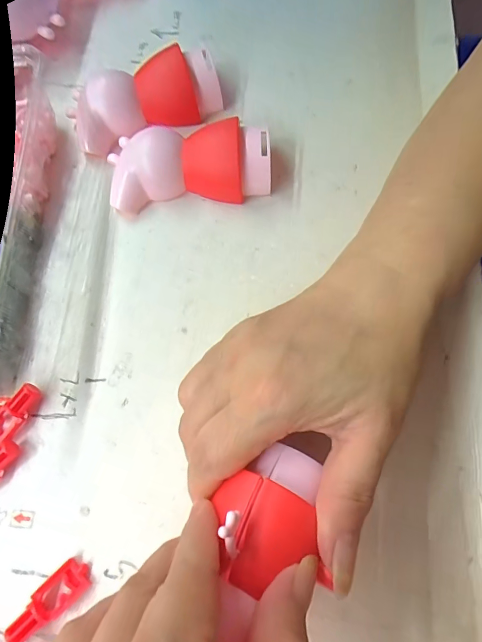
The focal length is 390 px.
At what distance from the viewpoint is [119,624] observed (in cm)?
11.1

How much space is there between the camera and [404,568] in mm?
184

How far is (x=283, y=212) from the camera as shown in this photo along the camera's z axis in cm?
24.8

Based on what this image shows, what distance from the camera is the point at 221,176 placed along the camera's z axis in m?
0.240

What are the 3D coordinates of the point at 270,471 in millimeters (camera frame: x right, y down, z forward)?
(12, 62, 161)

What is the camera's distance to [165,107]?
265mm

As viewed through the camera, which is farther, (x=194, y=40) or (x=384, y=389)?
(x=194, y=40)

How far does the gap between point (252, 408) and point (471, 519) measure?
0.426 feet

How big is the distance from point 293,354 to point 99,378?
12.1cm

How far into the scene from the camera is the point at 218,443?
154mm

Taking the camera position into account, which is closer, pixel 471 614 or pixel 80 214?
pixel 471 614

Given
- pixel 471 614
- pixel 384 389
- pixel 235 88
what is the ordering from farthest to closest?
1. pixel 235 88
2. pixel 471 614
3. pixel 384 389

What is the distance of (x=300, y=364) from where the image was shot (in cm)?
15.1

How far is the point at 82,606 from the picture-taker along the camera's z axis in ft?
0.605

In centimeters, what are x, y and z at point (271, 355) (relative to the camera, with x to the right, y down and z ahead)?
(1.2, 1.4, 15.7)

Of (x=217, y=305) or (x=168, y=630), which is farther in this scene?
(x=217, y=305)

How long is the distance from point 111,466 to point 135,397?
0.037 meters

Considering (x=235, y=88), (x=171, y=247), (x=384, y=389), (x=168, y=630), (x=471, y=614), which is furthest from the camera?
(x=235, y=88)

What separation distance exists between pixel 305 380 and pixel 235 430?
1.32 inches

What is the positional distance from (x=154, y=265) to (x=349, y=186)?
13.3 cm

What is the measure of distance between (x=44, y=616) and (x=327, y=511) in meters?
0.143

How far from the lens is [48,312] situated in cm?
23.3

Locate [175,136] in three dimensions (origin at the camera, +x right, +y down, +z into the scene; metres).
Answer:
(-0.041, -0.116, 0.245)
